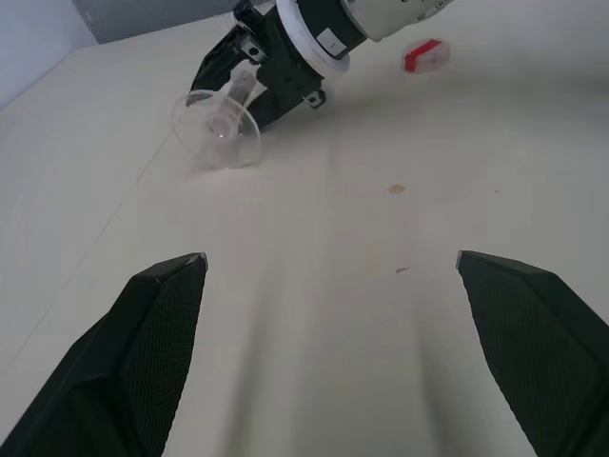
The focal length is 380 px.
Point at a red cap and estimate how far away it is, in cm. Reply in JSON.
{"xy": [422, 55], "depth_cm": 31.7}
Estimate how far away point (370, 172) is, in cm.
25.9
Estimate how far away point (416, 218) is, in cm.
22.3
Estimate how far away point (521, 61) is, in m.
0.302
